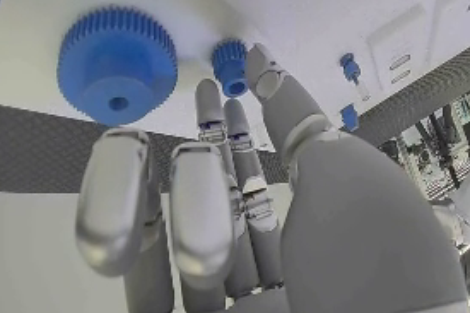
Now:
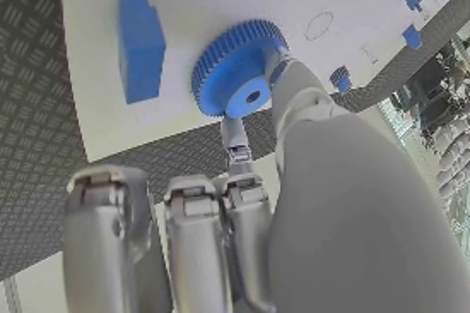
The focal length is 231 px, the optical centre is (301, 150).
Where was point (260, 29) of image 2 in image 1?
[144, 22]
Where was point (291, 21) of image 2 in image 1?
[191, 33]
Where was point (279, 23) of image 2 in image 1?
[175, 28]
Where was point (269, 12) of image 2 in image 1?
[161, 8]
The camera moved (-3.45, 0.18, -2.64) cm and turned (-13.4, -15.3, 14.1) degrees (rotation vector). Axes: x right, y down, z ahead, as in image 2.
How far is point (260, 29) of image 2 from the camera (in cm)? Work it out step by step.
In image 1: (144, 22)
Lens distortion: too large to triangulate
Estimated depth ~ 11.0 cm
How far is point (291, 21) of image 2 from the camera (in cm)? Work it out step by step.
In image 1: (191, 33)
Lens distortion: too large to triangulate
Estimated depth ~ 12.9 cm
